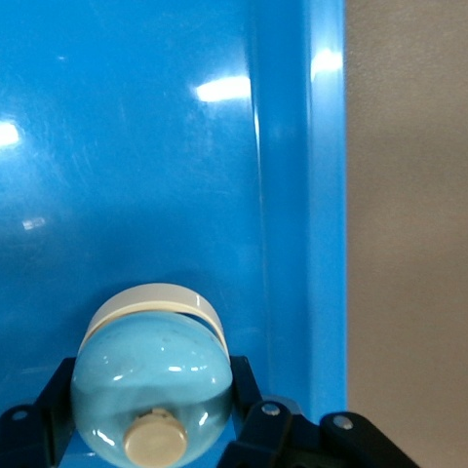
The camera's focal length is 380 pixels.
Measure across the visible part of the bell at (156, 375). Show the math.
True span ≈ 5.3 cm
Endpoints: (72, 375), (231, 375)
Apparent span = 231 − 72 = 159 px
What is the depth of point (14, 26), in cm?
14.6
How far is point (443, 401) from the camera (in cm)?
18.5
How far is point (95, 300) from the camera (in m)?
0.171
